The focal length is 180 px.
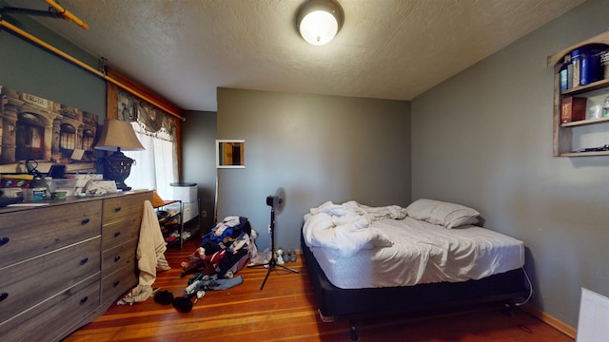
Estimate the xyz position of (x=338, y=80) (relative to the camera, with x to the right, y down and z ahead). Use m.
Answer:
(0.45, -1.20, 2.39)

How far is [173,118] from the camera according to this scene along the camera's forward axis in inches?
130

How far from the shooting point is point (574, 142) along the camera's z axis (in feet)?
4.51

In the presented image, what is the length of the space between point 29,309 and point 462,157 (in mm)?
3874

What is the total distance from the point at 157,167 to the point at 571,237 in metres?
4.73

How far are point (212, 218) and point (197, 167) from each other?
42.1 inches

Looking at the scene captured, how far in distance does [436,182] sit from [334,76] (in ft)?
6.68

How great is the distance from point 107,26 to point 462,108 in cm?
365

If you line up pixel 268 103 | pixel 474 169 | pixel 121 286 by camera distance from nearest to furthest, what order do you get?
pixel 121 286, pixel 474 169, pixel 268 103

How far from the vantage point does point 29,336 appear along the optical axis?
1100 millimetres

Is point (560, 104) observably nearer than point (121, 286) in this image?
Yes

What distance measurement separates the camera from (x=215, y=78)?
93.0 inches

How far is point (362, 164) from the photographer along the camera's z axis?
2.91 meters

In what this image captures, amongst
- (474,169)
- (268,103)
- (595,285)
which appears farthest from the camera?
(268,103)

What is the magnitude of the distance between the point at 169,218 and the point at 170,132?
153cm

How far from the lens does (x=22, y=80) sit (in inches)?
54.4

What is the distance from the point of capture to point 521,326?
146 cm

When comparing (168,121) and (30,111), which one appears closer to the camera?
(30,111)

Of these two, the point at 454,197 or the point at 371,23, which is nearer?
the point at 371,23

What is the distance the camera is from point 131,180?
2.45 metres

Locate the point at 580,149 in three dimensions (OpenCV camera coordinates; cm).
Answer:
(202, -16, 133)

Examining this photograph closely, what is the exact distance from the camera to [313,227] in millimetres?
1710

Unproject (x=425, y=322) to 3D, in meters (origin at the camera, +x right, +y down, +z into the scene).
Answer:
(1.00, 1.26, 1.50)
